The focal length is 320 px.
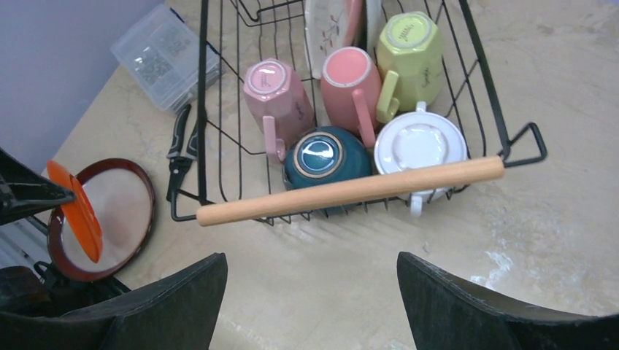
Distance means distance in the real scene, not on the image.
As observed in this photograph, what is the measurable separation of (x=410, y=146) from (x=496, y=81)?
0.20m

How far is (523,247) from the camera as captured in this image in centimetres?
38.6

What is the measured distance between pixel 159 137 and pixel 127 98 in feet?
0.42

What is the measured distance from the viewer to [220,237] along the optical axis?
478 mm

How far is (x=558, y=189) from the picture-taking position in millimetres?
397

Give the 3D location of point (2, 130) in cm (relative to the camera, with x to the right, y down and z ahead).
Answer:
(-54.1, -8.3, 54.2)

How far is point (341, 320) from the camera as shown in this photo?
407 mm

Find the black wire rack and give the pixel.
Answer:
(350, 191)

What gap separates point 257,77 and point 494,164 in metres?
0.28

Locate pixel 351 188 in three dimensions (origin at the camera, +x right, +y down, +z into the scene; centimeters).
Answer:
(2.9, 0.7, 25.1)

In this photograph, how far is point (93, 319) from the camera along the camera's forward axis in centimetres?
6.3

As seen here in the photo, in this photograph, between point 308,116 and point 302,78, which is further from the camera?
point 302,78

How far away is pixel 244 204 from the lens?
26.7 centimetres

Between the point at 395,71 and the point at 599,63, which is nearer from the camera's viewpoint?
the point at 395,71

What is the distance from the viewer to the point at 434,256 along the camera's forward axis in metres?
0.41

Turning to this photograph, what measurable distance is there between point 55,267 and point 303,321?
0.42m

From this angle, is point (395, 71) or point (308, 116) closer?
point (395, 71)

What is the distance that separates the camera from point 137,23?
1.973 feet
